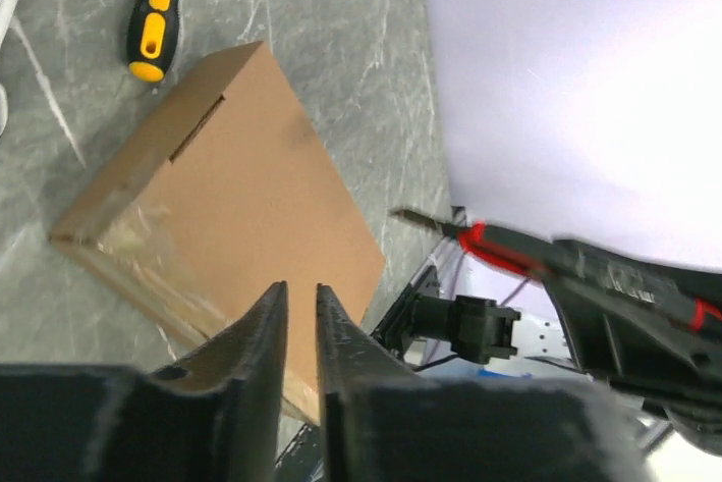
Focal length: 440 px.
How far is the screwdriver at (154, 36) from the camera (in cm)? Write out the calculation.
True size ≈ 3.0 cm
Edges: (127, 35), (177, 38)
Size in pixels = √((177 − 127)² + (38 − 35)²) = 50 px
Distance from the camera = focal length × true size / size in pixels = 440 × 3.0 / 50 = 26.4 cm
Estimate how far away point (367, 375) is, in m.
0.075
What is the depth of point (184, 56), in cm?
32.4
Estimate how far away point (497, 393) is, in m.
0.033
